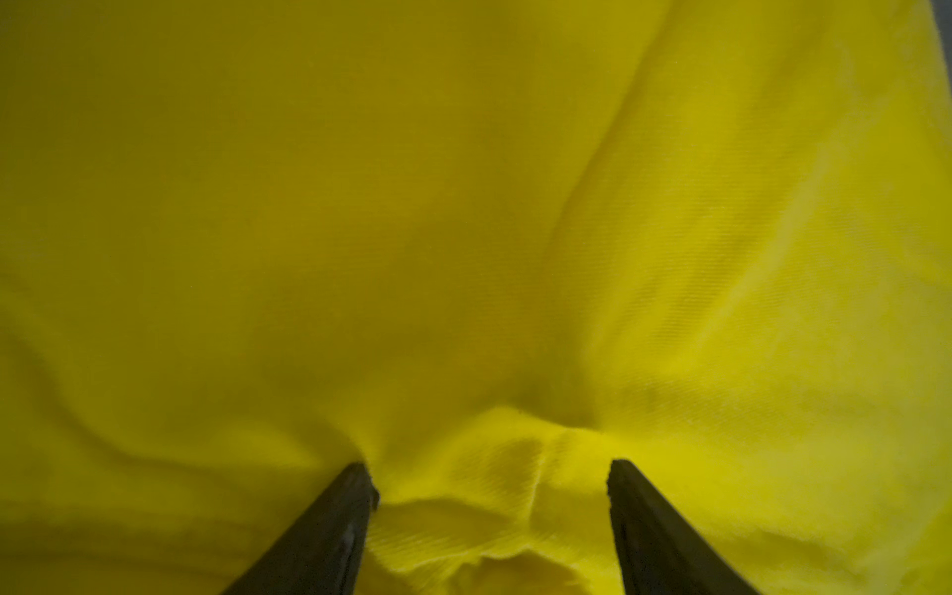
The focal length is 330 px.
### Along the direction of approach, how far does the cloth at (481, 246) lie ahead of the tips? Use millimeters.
About 19 millimeters, forward only.

